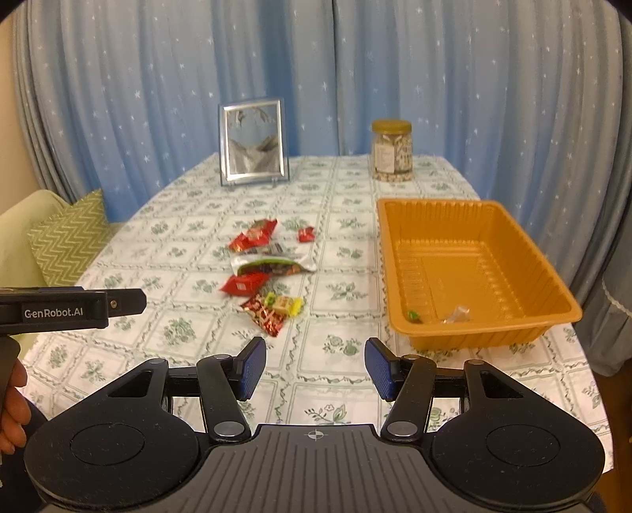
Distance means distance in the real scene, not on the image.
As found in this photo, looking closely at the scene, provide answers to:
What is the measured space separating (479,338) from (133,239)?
0.64 metres

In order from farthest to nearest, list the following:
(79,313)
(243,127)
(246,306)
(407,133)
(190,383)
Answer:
1. (243,127)
2. (407,133)
3. (246,306)
4. (79,313)
5. (190,383)

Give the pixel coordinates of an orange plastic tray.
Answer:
[474, 316]

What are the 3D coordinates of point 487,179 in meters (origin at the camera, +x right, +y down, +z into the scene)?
(0.624, -0.341, 0.905)

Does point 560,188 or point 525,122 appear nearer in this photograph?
point 525,122

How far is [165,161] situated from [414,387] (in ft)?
3.85

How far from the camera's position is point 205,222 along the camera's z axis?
559 mm

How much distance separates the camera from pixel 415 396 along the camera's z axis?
70 millimetres

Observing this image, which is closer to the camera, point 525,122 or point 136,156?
point 525,122

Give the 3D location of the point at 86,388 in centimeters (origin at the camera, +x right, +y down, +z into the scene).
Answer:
(-28.1, 14.2, 26.4)

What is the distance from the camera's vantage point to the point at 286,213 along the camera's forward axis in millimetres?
555

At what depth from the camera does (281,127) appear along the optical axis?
63.7cm

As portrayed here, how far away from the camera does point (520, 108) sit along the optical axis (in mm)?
667

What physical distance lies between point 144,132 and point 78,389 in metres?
0.96

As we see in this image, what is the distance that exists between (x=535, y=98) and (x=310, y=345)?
3.203ft

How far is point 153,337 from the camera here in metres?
0.33

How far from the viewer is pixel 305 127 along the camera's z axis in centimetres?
82.1

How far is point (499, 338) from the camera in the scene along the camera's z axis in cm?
25.7
